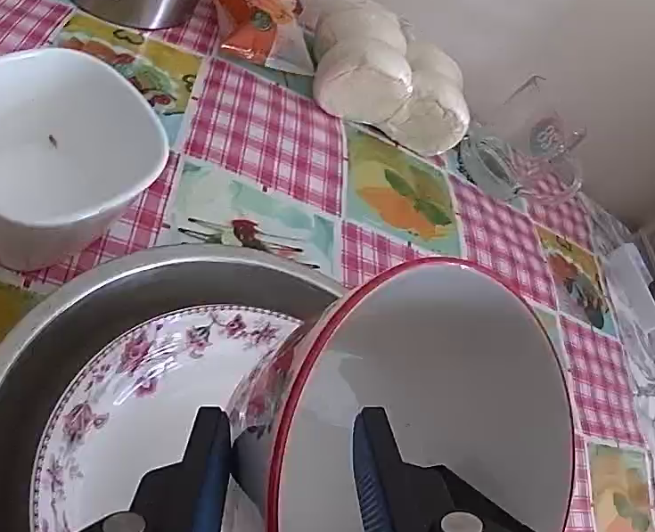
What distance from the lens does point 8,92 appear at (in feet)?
0.806

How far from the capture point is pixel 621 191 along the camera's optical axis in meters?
0.765

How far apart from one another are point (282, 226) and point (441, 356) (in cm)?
19.7

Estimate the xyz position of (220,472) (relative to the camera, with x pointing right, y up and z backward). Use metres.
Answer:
(-0.021, -0.041, -0.101)

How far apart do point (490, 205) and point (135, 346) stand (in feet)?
1.392

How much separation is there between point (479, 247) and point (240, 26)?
0.281m

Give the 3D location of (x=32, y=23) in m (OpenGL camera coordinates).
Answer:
(-0.217, 0.185, -0.338)

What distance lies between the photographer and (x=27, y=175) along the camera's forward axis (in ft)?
0.901

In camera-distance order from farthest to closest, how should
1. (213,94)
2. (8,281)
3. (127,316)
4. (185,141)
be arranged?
(213,94)
(185,141)
(8,281)
(127,316)

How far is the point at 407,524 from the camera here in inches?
3.25

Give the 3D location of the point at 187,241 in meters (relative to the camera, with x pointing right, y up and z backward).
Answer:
(-0.082, 0.014, -0.315)

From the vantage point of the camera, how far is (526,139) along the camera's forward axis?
0.518 metres

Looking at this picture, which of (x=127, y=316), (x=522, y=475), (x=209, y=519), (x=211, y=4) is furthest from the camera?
(x=211, y=4)

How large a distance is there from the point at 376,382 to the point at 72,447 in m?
0.114

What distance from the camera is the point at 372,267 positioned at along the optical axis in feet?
1.279

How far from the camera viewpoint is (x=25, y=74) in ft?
0.813

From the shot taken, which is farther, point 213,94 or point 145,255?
point 213,94

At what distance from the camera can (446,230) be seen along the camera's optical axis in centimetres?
46.2

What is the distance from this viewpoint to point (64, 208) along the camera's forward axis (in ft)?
0.916

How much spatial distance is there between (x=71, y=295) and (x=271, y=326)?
90 mm

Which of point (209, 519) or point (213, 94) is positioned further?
point (213, 94)

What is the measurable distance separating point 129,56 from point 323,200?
185 millimetres
